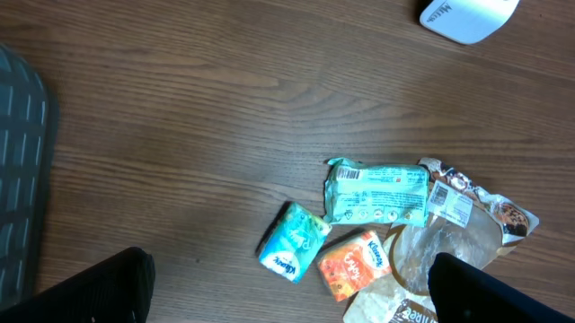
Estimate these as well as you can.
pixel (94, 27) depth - 12.2 in
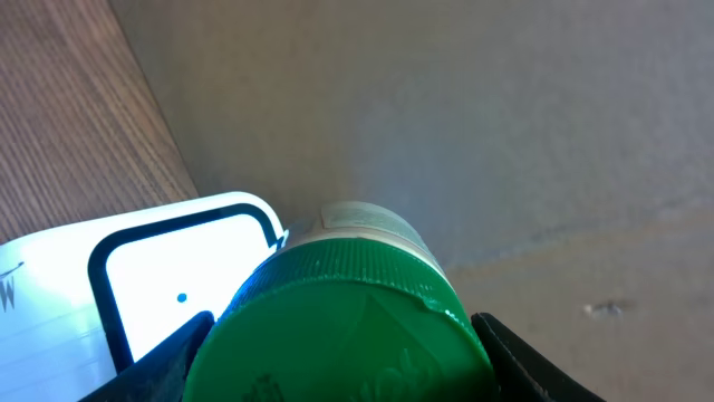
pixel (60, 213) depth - 7.7 in
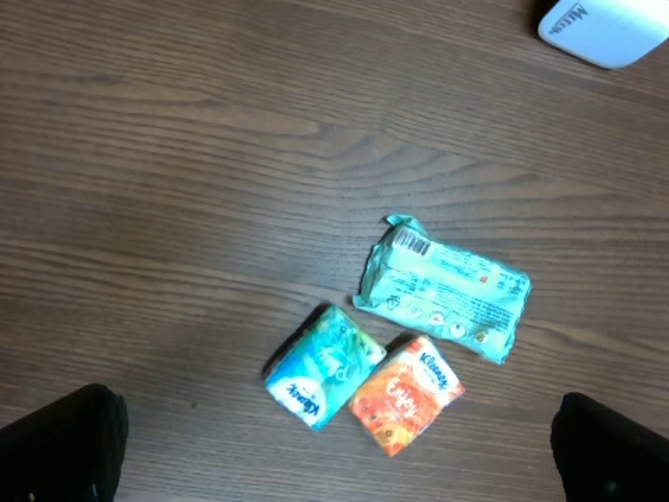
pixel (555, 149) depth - 14.8 in
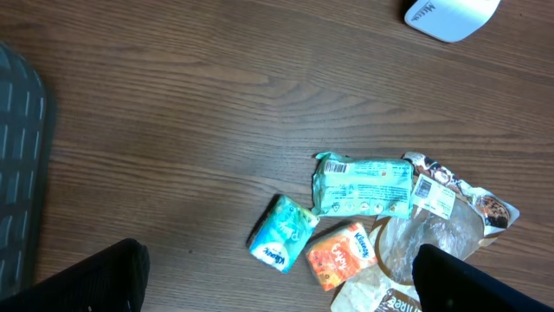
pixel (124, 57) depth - 12.4 in
